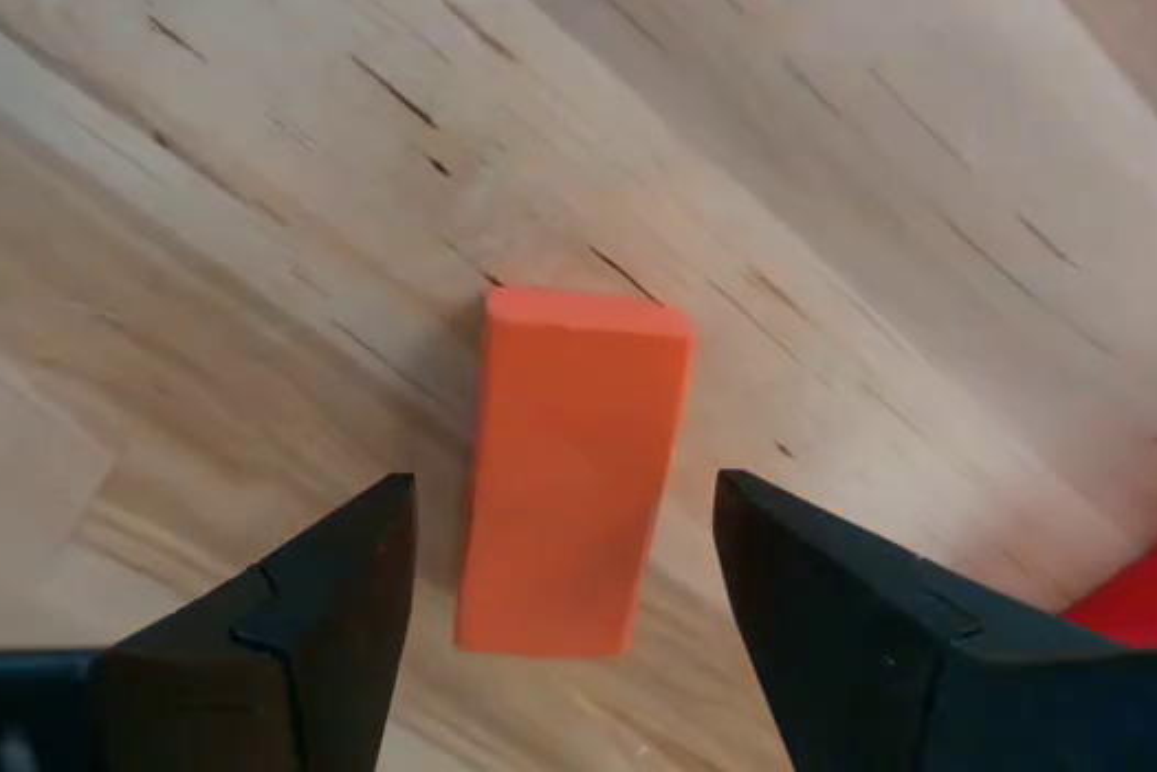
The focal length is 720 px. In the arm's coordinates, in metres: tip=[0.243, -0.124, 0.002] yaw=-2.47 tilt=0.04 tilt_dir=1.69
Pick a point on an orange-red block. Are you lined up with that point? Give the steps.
Orange-red block: pixel (570, 469)
Spot straight below the gripper: (573, 499)
Error right in the picture ≈ -0.001 m
Error up in the picture ≈ 0.007 m
Picture right, in the arm's axes = (cos(yaw), sin(yaw)) = (cos(-2.47), sin(-2.47)) = (-0.783, -0.622)
Picture up, in the arm's axes = (-sin(yaw), cos(yaw)) = (0.622, -0.783)
Move = error right · picture right + error up · picture up = -0.001 · (-0.783, -0.622) + 0.007 · (0.622, -0.783) = (0.005, -0.005) m
Target = tip + move = (0.243, -0.124) + (0.005, -0.005) = (0.248, -0.129) m
Distance to move = √(0.005² + (-0.005)²) = 0.007 m
Lined up (within 0.02 m)? 0.007 < 0.02, so yes
